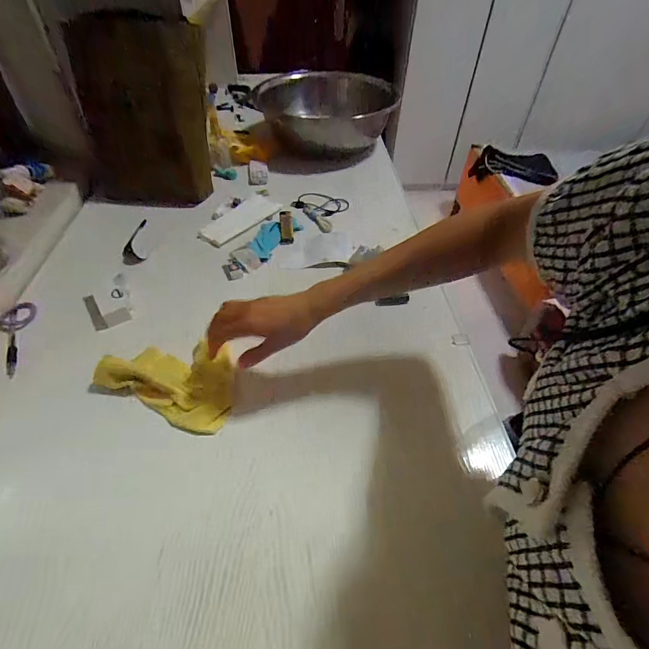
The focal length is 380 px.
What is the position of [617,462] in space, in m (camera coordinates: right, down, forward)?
(0.151, 0.071, 0.194)

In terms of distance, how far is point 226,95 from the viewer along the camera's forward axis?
1.356 meters

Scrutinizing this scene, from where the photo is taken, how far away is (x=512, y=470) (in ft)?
0.828

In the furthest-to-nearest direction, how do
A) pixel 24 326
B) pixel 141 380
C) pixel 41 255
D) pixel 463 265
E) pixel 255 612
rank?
1. pixel 41 255
2. pixel 24 326
3. pixel 141 380
4. pixel 463 265
5. pixel 255 612

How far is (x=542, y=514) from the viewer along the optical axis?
21.5 centimetres

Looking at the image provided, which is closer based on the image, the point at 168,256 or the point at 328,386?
the point at 328,386

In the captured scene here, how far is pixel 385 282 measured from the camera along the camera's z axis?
1.414 feet

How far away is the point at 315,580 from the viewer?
379 millimetres

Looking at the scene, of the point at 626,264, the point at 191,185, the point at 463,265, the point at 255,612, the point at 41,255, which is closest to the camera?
the point at 626,264

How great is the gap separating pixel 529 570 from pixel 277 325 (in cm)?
30.9

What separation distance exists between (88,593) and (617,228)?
620mm

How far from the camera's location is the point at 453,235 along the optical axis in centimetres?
41.1

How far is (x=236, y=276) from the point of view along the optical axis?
2.149 feet

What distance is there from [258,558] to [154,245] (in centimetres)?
55.2

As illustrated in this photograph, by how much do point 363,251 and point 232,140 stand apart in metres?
0.570

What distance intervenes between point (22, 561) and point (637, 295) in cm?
64.5

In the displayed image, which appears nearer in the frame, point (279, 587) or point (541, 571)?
point (541, 571)

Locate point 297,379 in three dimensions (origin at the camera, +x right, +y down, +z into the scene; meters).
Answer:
(-0.036, 0.074, 0.506)

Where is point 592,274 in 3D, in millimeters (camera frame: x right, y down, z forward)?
(161, -30, 226)

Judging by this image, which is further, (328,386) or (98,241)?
(98,241)

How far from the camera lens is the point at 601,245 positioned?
8.37 inches

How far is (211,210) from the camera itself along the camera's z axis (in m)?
0.777

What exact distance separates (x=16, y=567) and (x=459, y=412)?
1.855ft
